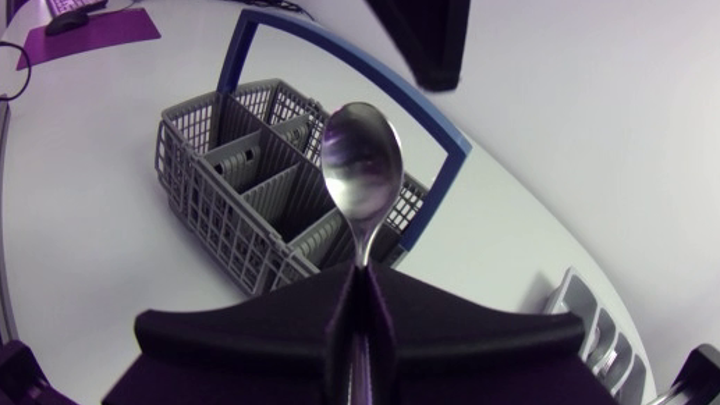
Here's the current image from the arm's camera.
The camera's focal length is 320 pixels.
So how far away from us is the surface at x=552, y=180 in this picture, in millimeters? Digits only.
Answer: 643
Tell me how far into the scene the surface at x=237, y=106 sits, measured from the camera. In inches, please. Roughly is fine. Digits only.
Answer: 11
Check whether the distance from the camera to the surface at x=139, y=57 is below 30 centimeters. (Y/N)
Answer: N.
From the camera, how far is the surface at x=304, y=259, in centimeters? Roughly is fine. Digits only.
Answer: 20
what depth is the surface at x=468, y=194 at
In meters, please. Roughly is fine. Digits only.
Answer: 0.55
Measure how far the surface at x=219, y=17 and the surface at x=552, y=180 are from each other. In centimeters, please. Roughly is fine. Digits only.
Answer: 95
